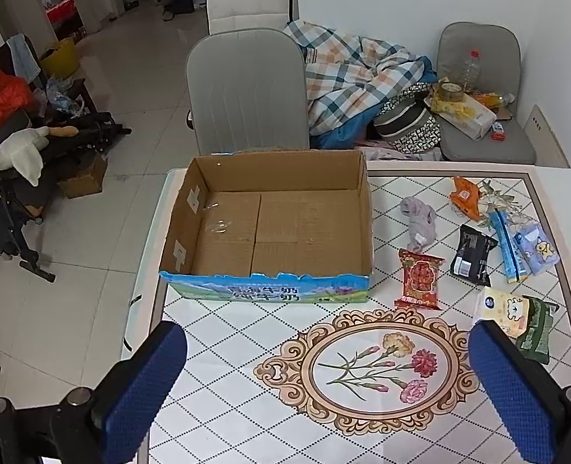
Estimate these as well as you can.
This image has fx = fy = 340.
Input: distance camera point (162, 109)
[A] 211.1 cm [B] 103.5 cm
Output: [A] 211.1 cm
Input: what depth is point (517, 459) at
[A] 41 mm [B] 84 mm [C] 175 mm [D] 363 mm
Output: [D] 363 mm
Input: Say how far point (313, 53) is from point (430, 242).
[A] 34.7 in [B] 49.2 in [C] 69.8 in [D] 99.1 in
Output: [A] 34.7 in
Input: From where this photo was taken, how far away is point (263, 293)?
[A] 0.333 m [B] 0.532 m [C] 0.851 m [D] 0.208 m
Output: [B] 0.532 m
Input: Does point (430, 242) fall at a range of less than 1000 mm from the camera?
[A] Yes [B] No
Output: [A] Yes
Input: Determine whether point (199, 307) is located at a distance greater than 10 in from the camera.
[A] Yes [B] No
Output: [A] Yes
